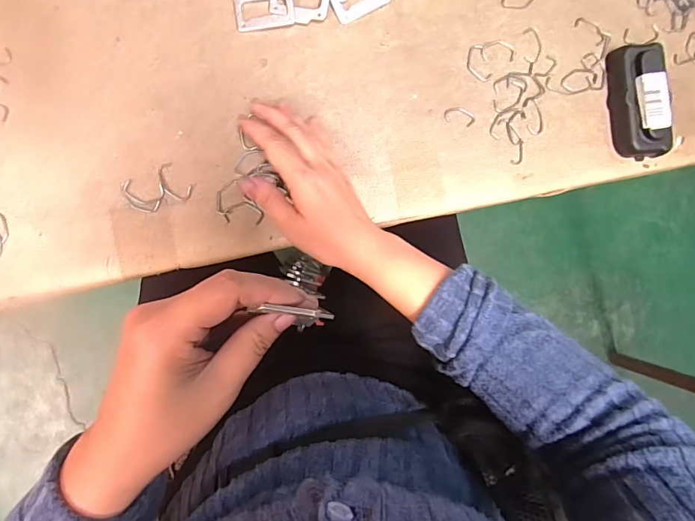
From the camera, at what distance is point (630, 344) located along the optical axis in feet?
4.324

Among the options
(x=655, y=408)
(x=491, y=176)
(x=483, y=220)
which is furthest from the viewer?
(x=483, y=220)

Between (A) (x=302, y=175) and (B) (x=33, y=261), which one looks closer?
(A) (x=302, y=175)

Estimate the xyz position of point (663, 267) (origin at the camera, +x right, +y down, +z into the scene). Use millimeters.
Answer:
(953, 18, 1329)

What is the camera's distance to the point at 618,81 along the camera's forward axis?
16.00 inches

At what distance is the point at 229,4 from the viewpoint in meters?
0.360

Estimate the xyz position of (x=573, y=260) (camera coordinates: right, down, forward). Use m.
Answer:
(0.661, -0.005, 1.284)

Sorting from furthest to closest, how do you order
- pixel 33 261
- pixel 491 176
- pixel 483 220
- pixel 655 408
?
pixel 483 220 > pixel 491 176 > pixel 33 261 > pixel 655 408

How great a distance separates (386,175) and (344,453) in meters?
0.229

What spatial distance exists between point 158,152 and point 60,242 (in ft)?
0.352

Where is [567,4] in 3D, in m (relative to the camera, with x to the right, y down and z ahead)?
(0.213, -0.248, 0.406)

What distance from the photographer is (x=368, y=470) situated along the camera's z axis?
0.903 feet

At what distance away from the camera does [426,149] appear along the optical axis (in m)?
0.392

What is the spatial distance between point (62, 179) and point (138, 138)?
2.73 inches

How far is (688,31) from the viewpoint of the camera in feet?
1.404

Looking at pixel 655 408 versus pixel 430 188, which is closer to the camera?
pixel 655 408

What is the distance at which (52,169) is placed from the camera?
0.345 meters

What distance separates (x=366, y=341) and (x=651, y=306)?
1287 millimetres

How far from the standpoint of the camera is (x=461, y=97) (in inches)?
15.50

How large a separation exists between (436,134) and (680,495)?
0.979 feet

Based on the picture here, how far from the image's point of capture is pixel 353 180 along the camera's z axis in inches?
15.01

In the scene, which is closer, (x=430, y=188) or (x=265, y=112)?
(x=265, y=112)

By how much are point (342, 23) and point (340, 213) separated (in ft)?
0.610
